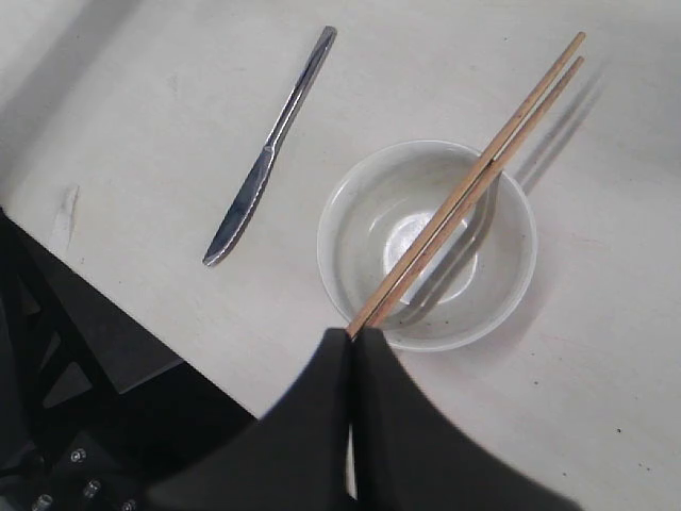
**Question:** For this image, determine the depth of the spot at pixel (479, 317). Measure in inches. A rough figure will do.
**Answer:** That's 12 inches.

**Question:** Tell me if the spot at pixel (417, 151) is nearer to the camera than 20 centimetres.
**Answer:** No.

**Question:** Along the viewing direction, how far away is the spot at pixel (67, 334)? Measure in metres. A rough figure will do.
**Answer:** I'd say 0.53 metres.

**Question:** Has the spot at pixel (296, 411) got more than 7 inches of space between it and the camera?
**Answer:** No.

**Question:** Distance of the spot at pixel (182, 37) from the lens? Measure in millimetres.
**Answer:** Approximately 458 millimetres.

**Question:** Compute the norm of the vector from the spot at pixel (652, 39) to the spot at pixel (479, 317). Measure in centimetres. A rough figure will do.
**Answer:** Close to 23 centimetres.

